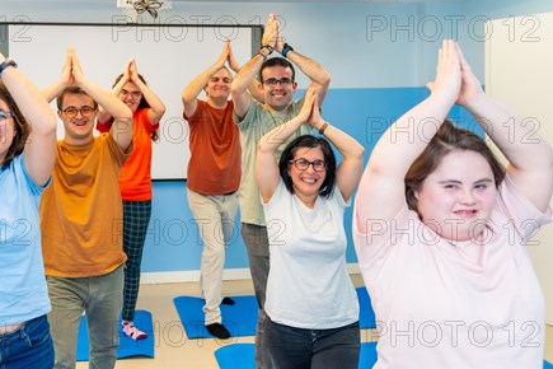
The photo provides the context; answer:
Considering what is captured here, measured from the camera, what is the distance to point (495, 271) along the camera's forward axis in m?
1.62

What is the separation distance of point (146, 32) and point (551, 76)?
10.7 feet

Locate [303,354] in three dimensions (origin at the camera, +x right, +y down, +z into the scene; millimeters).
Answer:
(98, 632, 2792)

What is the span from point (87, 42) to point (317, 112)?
12.4 ft

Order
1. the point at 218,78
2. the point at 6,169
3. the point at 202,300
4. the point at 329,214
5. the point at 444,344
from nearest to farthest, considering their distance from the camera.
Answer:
1. the point at 444,344
2. the point at 6,169
3. the point at 329,214
4. the point at 218,78
5. the point at 202,300

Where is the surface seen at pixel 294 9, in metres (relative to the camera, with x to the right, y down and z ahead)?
(0.16, -1.58, 6.69)

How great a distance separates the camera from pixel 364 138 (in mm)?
6983

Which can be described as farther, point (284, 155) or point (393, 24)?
point (393, 24)

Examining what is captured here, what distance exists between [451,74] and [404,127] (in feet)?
0.49

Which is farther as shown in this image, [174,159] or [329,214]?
[174,159]

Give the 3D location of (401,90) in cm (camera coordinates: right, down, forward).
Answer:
(117, -88, 702)

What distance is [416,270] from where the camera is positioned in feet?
5.39

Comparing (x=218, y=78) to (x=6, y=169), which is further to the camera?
(x=218, y=78)

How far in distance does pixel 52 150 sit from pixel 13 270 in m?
0.38

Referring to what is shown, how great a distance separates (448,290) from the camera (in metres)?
1.60

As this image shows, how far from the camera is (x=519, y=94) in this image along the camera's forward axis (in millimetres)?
5435

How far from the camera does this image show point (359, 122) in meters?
6.96

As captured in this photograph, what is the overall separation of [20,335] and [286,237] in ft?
3.50

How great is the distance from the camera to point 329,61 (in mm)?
6830

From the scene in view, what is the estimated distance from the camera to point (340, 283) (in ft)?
9.21

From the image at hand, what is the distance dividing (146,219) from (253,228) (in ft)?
5.10

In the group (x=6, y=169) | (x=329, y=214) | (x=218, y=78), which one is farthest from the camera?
(x=218, y=78)

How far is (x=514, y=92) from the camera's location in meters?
5.47
